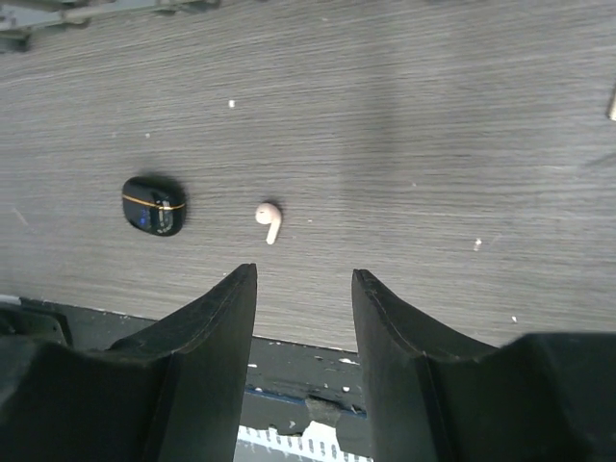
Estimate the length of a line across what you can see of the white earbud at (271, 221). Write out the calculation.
Real span ≈ 2.3 cm
Edges: (263, 204), (276, 233)
Apparent span = √((276 − 263)² + (233 − 204)²) = 32 px
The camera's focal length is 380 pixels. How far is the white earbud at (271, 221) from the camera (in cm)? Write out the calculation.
Distance from the camera = focal length × real span / apparent span = 380 × 2.3 / 32 = 27.3 cm
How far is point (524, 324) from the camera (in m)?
0.239
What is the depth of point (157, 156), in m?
0.292
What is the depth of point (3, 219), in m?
0.389
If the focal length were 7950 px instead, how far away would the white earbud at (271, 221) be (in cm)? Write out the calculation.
Distance from the camera = focal length × real span / apparent span = 7950 × 2.3 / 32 = 571.4 cm
